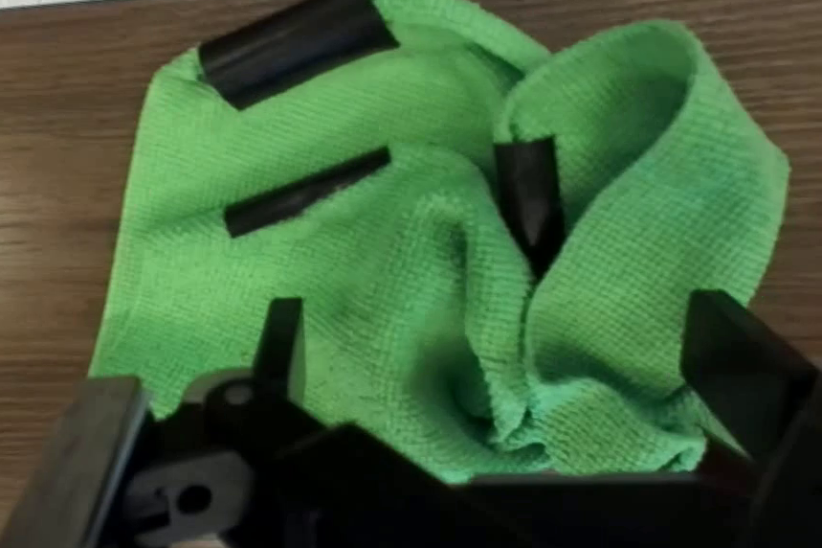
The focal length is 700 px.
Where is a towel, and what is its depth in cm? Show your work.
Position in the image: (342, 126)
Opposite edges: (130, 166), (755, 290)
Span in the image = sqrt((755 - 130)**2 + (290 - 166)**2) = 637 px
Real span ~ 18.3 cm
Distance from the camera = focal length * real span / span in the image = 700 * 18.3 / 637 = 20.1 cm
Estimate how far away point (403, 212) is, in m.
0.21
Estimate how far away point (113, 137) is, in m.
0.22
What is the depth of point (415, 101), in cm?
20.9
